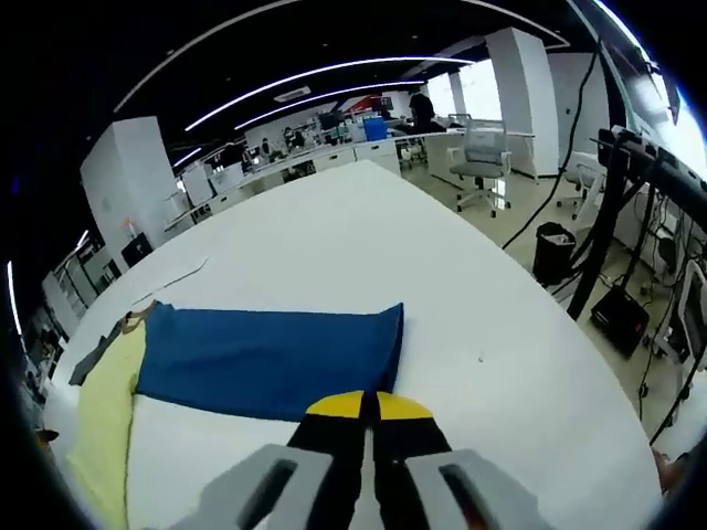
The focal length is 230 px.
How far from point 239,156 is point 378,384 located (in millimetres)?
4509

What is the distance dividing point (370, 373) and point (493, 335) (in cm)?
8.2

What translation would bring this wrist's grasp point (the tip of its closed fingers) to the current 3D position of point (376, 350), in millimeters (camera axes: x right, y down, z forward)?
(-5, -13, 16)

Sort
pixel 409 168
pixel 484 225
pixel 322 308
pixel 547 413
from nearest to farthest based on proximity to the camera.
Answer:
pixel 547 413, pixel 322 308, pixel 484 225, pixel 409 168

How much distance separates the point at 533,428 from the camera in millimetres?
79

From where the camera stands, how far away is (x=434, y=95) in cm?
422.5

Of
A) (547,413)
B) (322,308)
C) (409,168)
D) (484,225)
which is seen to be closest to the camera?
(547,413)

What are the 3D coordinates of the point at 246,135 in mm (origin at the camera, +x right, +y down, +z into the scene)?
(-3329, -4136, 4897)

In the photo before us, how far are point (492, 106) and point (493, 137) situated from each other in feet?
8.588

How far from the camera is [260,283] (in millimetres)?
254

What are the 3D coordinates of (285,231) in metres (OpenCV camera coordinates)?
(-0.137, -0.088, 0.371)

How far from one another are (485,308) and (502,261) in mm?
65

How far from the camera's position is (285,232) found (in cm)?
36.7

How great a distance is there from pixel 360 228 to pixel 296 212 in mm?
209

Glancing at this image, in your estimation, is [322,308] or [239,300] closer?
[322,308]

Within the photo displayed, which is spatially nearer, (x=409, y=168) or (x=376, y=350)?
(x=376, y=350)

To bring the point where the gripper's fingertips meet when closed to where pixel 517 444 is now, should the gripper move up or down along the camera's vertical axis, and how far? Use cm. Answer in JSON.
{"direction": "down", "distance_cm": 2.5}

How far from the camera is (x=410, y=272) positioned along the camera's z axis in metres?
0.206

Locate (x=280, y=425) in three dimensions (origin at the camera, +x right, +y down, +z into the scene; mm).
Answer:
(-52, 86, 115)

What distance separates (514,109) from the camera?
231.2cm

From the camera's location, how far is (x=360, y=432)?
2.86 inches

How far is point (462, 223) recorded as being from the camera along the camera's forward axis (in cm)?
25.8

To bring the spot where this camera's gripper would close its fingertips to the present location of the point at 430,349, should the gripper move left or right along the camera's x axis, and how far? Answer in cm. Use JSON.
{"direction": "right", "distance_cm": 2.9}

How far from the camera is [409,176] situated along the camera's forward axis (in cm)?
339.9

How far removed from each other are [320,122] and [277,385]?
6053 mm

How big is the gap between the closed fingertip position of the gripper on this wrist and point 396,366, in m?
0.010
